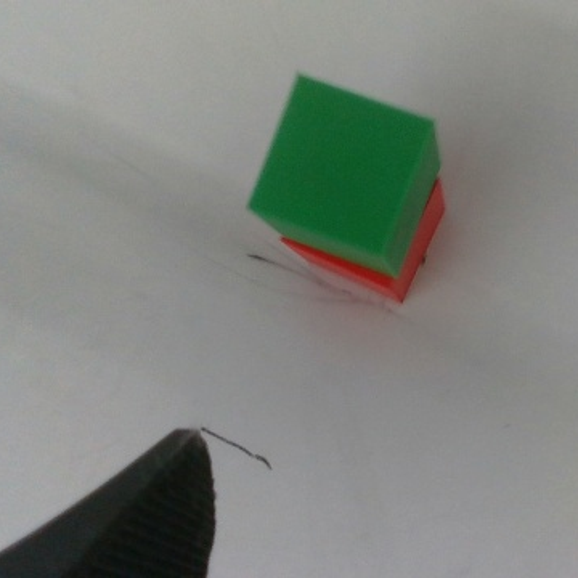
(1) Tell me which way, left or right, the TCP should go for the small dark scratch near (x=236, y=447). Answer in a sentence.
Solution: Relative to the end effector, the small dark scratch near (x=236, y=447) falls on the left.
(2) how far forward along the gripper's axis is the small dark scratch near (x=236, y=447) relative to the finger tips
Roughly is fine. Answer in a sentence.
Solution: Only counting the approach direction, the small dark scratch near (x=236, y=447) is forward of the fingertip plane by 20 cm.
